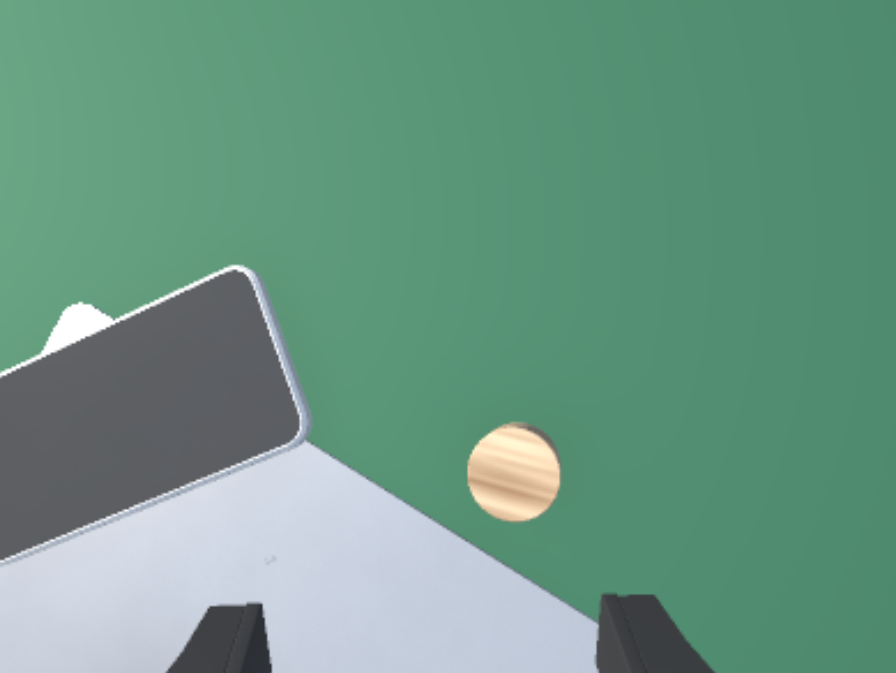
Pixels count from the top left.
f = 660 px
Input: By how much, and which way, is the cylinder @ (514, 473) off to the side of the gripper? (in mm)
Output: Right 28 mm.
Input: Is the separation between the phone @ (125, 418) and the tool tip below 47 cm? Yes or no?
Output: Yes.
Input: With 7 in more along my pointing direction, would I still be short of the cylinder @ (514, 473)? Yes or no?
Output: No.
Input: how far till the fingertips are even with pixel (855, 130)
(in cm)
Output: 15 cm.
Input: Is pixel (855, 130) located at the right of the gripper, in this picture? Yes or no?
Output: Yes.
